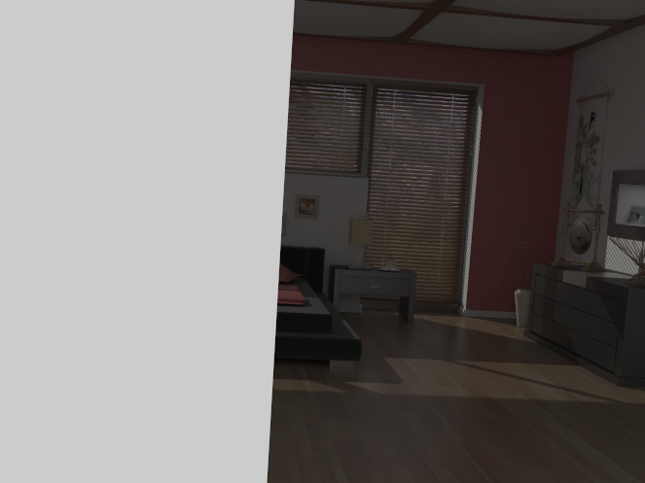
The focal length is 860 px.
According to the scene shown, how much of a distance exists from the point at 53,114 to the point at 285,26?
1.18 ft

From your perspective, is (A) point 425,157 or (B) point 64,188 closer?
(B) point 64,188

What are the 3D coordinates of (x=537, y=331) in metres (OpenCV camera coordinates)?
(1.68, 0.71, 6.73)

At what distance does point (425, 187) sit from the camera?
8006 millimetres

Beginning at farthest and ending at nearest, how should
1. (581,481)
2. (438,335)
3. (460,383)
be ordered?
(438,335) > (460,383) > (581,481)

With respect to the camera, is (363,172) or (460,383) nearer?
(460,383)

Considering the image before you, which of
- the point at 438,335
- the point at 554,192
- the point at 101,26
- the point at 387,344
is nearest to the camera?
the point at 101,26

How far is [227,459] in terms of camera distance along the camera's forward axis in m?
1.32

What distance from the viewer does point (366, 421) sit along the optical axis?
408cm

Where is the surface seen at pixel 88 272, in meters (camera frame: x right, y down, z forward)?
(-0.35, 0.05, 1.28)

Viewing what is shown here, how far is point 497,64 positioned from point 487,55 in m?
0.12

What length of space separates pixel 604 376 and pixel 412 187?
3.04m

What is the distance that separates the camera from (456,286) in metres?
8.11

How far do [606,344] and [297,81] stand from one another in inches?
147

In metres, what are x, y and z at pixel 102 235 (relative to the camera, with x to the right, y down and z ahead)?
(-0.33, -0.01, 1.28)

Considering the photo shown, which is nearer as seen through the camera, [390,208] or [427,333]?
[427,333]

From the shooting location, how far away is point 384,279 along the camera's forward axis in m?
7.29

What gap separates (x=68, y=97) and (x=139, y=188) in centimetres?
16

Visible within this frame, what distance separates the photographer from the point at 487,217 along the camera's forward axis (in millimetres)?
7901

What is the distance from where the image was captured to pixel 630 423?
436cm

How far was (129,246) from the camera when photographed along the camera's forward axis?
129cm

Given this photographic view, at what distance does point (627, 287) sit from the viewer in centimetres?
529

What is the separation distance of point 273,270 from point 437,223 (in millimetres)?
6819
